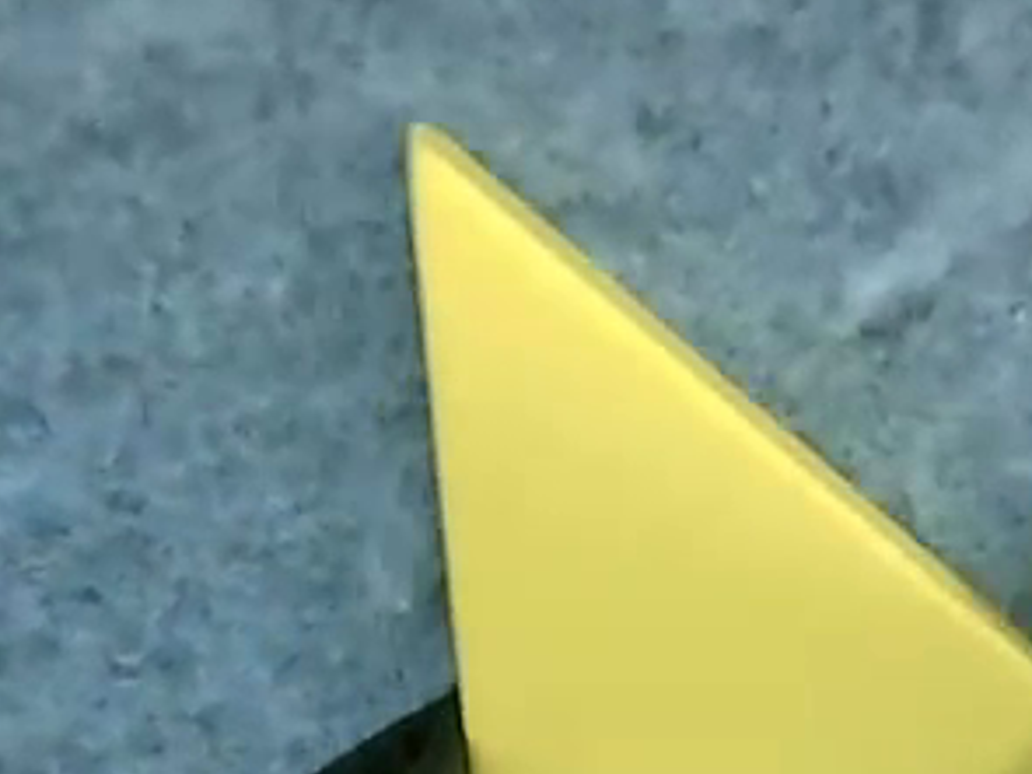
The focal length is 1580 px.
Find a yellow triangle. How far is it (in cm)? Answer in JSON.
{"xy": [757, 733], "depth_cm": 11.5}
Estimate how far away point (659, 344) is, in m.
0.105
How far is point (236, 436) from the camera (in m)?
0.111
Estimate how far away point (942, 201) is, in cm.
10.4
